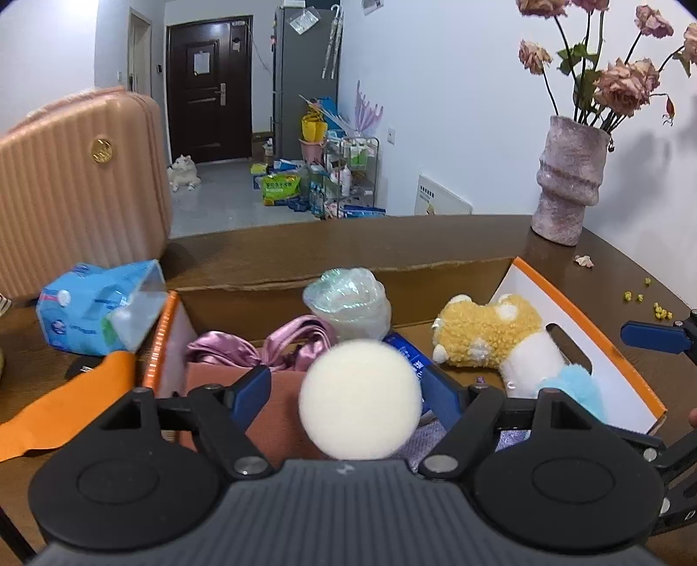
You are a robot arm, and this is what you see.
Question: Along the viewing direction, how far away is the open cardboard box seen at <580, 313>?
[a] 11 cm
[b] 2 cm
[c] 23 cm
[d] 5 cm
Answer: c

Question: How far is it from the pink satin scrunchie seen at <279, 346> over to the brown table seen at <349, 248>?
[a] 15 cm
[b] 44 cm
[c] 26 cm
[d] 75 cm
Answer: c

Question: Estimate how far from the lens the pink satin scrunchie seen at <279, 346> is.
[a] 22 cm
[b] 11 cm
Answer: a

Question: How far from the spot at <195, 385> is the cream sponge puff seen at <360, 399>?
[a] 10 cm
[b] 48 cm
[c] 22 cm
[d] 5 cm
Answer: a

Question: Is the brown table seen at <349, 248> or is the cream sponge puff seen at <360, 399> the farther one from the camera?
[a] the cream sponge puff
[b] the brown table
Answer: b

